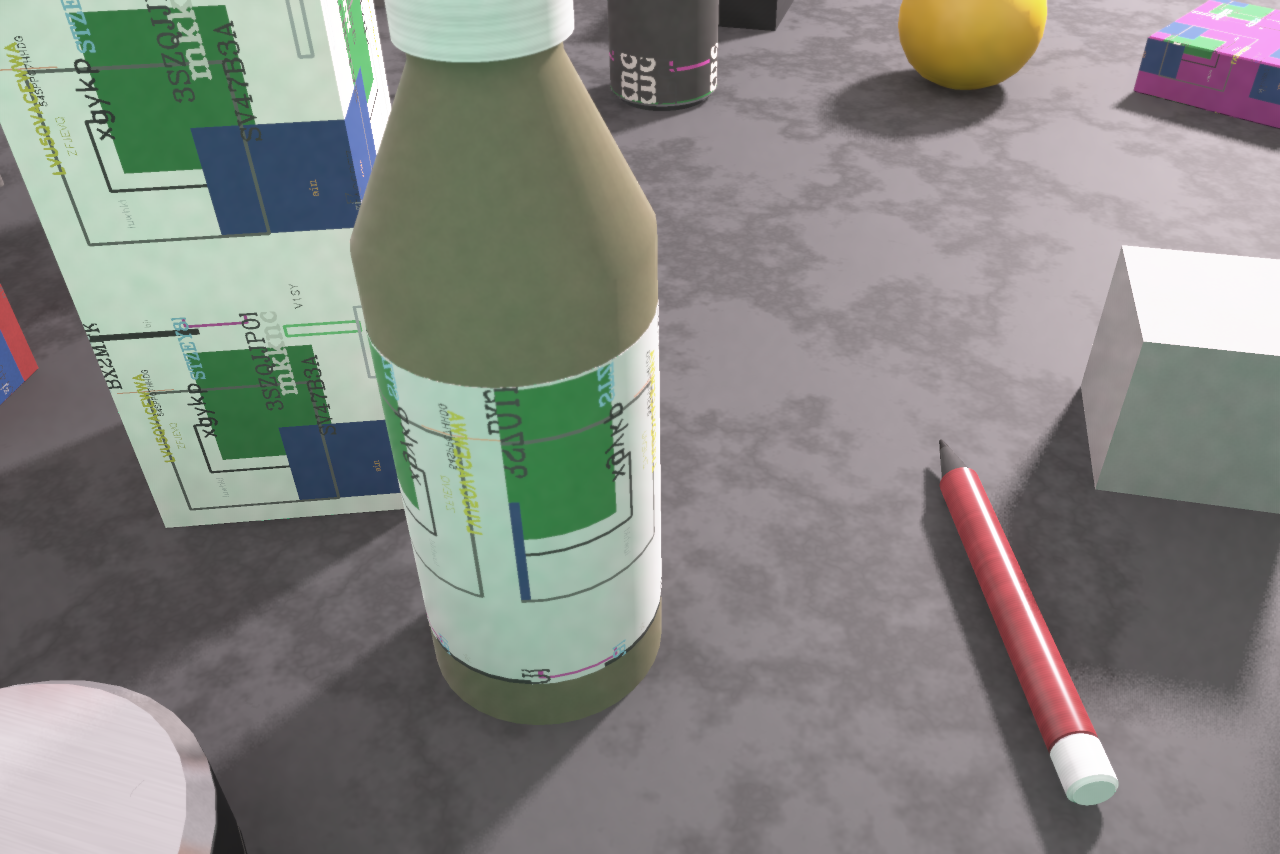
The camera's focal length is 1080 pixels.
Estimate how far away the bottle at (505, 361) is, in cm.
20.1
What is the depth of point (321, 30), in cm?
22.1
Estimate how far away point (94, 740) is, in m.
0.205
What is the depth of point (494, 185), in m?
0.173
